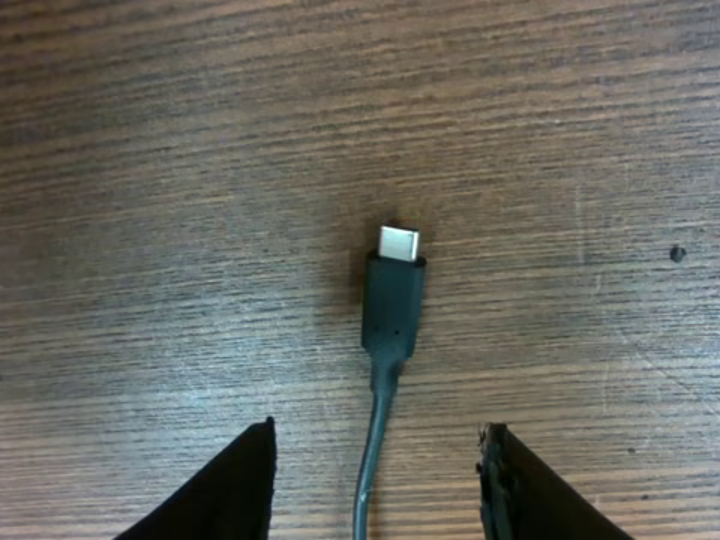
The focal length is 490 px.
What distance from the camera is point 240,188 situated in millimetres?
103

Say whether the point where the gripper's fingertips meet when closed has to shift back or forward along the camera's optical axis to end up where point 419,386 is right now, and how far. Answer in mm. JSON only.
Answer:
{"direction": "forward", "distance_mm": 24}

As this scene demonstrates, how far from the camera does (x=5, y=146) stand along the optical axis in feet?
0.346

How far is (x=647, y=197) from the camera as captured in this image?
3.70 inches

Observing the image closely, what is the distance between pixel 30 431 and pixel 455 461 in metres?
0.119

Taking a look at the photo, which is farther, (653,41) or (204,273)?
(204,273)

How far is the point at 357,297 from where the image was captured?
0.110 metres

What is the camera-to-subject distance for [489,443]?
8.9 cm

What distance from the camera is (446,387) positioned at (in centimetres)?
11.8

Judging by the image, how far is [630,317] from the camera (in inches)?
4.13

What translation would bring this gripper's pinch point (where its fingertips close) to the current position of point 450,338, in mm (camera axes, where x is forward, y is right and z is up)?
(17, 18, 19)

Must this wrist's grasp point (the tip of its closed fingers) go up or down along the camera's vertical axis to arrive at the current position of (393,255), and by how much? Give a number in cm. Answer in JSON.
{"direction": "up", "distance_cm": 3.7}

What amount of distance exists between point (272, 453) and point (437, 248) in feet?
0.174

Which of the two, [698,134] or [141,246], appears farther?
[141,246]

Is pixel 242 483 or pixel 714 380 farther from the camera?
pixel 714 380

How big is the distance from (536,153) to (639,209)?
24mm

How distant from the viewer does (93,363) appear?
127 millimetres

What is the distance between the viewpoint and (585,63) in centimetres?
8.6

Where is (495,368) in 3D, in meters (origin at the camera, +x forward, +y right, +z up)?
(0.114, 0.032, -0.023)

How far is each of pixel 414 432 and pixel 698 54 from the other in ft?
0.332

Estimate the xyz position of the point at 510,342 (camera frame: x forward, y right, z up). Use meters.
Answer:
(0.111, 0.035, -0.017)

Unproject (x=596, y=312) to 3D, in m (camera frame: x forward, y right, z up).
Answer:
(0.105, 0.052, -0.009)

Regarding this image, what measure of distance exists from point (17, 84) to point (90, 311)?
52 millimetres

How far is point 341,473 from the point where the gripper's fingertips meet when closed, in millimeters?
44

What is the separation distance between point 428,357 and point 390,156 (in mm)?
48
